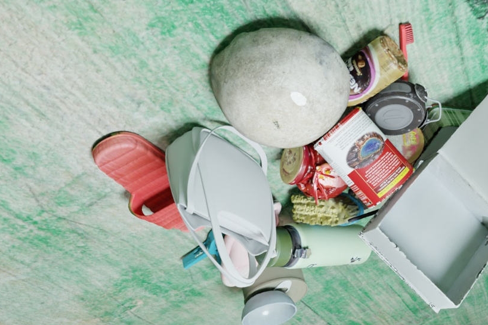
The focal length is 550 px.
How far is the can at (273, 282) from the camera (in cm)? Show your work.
Opposite edges: (242, 288), (307, 290)
Physical size parallel to the image plane ≈ 13.0 cm
Apparent size = sqrt((307 - 242)^2 + (290 - 288)^2) = 65 px
Depth = focal length * physical size / apparent size = 550 * 13.0 / 65 = 110.0 cm
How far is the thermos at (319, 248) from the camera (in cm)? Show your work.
Opposite edges: (275, 248), (371, 249)
Physical size parallel to the image plane ≈ 16.7 cm
Apparent size = sqrt((371 - 275)^2 + (249 - 248)^2) = 96 px
Depth = focal length * physical size / apparent size = 550 * 16.7 / 96 = 95.7 cm
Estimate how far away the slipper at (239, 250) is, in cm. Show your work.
Opposite edges: (277, 201), (230, 287)
Physical size parallel to the image plane ≈ 17.2 cm
Apparent size = sqrt((277 - 230)^2 + (287 - 201)^2) = 98 px
Depth = focal length * physical size / apparent size = 550 * 17.2 / 98 = 96.5 cm
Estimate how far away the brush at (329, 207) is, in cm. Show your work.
Opposite edges: (292, 209), (360, 211)
Physical size parallel to the image plane ≈ 11.3 cm
Apparent size = sqrt((360 - 292)^2 + (211 - 209)^2) = 68 px
Depth = focal length * physical size / apparent size = 550 * 11.3 / 68 = 91.4 cm
